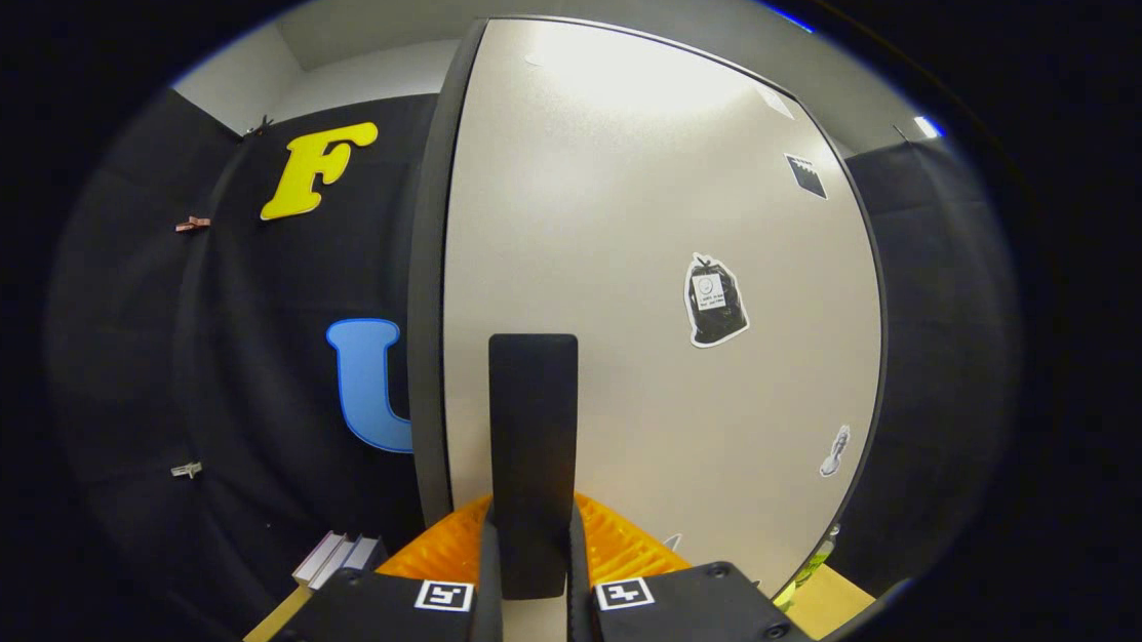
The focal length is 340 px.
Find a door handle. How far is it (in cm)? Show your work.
Position in the image: (533, 454)
Endpoints: (491, 467), (575, 467)
Size in the image = 575 - 491 = 84 px
True size: about 2.9 cm
Depth = focal length * true size / size in the image = 340 * 2.9 / 84 = 11.7 cm
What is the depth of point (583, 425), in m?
0.151
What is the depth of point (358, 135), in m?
0.531
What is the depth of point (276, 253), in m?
0.530
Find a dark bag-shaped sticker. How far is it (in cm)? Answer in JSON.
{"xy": [717, 301], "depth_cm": 15.6}
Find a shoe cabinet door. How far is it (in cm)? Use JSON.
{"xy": [651, 280], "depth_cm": 15.1}
